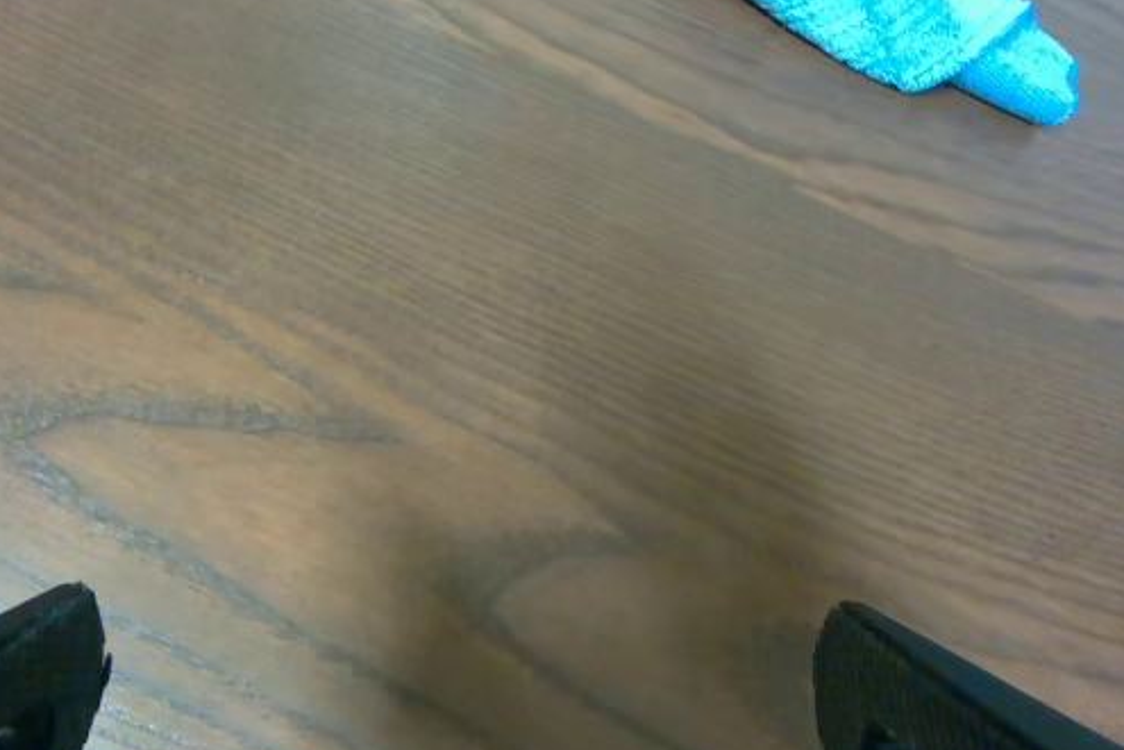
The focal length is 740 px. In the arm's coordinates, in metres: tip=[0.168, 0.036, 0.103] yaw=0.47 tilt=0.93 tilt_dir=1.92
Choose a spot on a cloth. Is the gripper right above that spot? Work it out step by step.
Cloth: at (923, 32)
Where the gripper would land: (380, 719)
Offset right in the picture ≈ 0.237 m
Offset up in the picture ≈ 0.298 m
Picture right, in the arm's axes = (cos(yaw), sin(yaw)) = (cos(0.47), sin(0.47)) = (0.892, 0.453)
Picture up, in the arm's axes = (-sin(yaw), cos(yaw)) = (-0.453, 0.892)
Move = offset right × picture right + offset up × picture up = 0.237 × (0.892, 0.453) + 0.298 × (-0.453, 0.892) = (0.076, 0.373) m
Goal = tip + move = (0.168, 0.036) + (0.076, 0.373) = (0.244, 0.409) m
Length of the move = √(0.076² + 0.373²) = 0.381 m
Lined up (within 0.02 m)? 0.381 ≥ 0.02, so no
